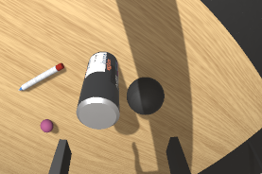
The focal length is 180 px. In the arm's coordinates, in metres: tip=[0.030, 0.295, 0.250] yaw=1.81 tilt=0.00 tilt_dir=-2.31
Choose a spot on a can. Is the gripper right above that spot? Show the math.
Can: pixel (99, 93)
Where the gripper would land: (116, 39)
Gap right in the picture ≈ -0.020 m
Gap up in the picture ≈ -0.020 m
Picture right, in the arm's axes = (cos(yaw), sin(yaw)) = (cos(1.81), sin(1.81)) = (-0.237, 0.972)
Picture up, in the arm's axes = (-sin(yaw), cos(yaw)) = (-0.972, -0.237)
Move = gap right × picture right + gap up × picture up = -0.020 × (-0.237, 0.972) + (-0.020) × (-0.972, -0.237) = (0.024, -0.015) m
Goal = tip + move = (0.030, 0.295) + (0.024, -0.015) = (0.054, 0.280) m
Distance to move = √(0.024² + (-0.015)²) = 0.028 m
Lined up (within 0.02 m)? 0.028 ≥ 0.02, so no
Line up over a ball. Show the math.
Ball: pixel (145, 96)
Where the gripper would land: (116, 39)
Gap right in the picture ≈ 0.044 m
Gap up in the picture ≈ -0.073 m
Picture right, in the arm's axes = (cos(yaw), sin(yaw)) = (cos(1.81), sin(1.81)) = (-0.237, 0.972)
Picture up, in the arm's axes = (-sin(yaw), cos(yaw)) = (-0.972, -0.237)
Move = gap right × picture right + gap up × picture up = 0.044 × (-0.237, 0.972) + (-0.073) × (-0.972, -0.237) = (0.061, 0.060) m
Goal = tip + move = (0.030, 0.295) + (0.061, 0.060) = (0.091, 0.355) m
Distance to move = √(0.061² + 0.060²) = 0.086 m
Already lined up (within 0.02 m)? 0.086 ≥ 0.02, so no
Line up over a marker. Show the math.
Marker: pixel (42, 76)
Where the gripper would land: (116, 39)
Gap right in the picture ≈ -0.139 m
Gap up in the picture ≈ -0.060 m
Picture right, in the arm's axes = (cos(yaw), sin(yaw)) = (cos(1.81), sin(1.81)) = (-0.237, 0.972)
Picture up, in the arm's axes = (-sin(yaw), cos(yaw)) = (-0.972, -0.237)
Move = gap right × picture right + gap up × picture up = -0.139 × (-0.237, 0.972) + (-0.060) × (-0.972, -0.237) = (0.091, -0.121) m
Goal = tip + move = (0.030, 0.295) + (0.091, -0.121) = (0.121, 0.174) m
Distance to move = √(0.091² + (-0.121)²) = 0.151 m
Already lined up (within 0.02 m)? 0.151 ≥ 0.02, so no
